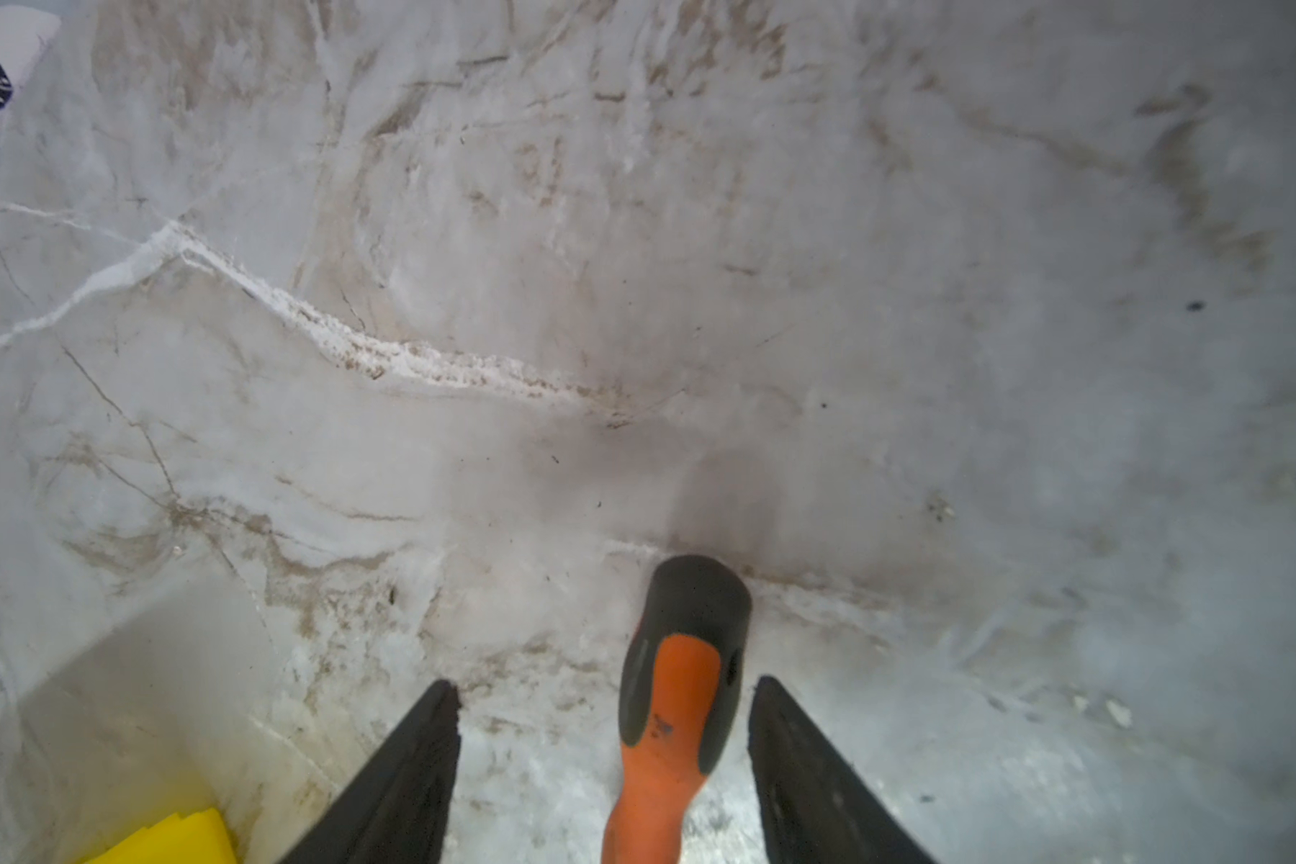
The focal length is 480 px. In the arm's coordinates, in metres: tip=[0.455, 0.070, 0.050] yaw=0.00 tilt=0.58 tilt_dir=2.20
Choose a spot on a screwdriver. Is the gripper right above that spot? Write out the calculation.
Screwdriver: pixel (680, 682)
Going straight down, the gripper lands at: (626, 680)
Gap right in the image ≈ 0.012 m
Gap up in the image ≈ 0.003 m
Image right, in the arm's axes = (cos(yaw), sin(yaw)) = (cos(0.00), sin(0.00)) = (1.000, 0.000)
Image up, in the arm's axes = (-sin(yaw), cos(yaw)) = (0.000, 1.000)
Move = gap right × image right + gap up × image up = 0.012 × (1.000, 0.000) + 0.003 × (0.000, 1.000) = (0.012, 0.003) m
Goal = tip + move = (0.455, 0.070) + (0.012, 0.003) = (0.467, 0.073) m
Length of the move = √(0.012² + 0.003²) = 0.012 m
Lined up (within 0.02 m)? 0.012 < 0.02, so yes
